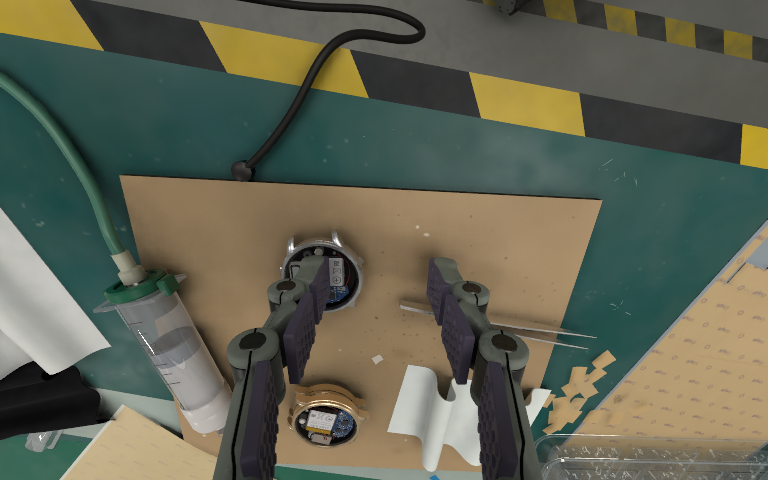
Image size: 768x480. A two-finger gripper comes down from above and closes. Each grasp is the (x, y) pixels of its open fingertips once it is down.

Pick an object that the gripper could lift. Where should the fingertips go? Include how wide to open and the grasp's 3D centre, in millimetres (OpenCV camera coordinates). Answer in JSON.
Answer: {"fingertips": [[100, 242], [156, 236]], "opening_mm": 29, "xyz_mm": [-131, 0, 148]}

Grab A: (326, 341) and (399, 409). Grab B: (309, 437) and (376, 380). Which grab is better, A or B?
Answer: B

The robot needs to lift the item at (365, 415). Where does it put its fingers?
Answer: [[276, 396], [383, 410]]

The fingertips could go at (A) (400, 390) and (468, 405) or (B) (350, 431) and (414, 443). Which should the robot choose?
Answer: A

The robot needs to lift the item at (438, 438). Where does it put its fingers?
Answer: [[409, 408], [455, 410]]

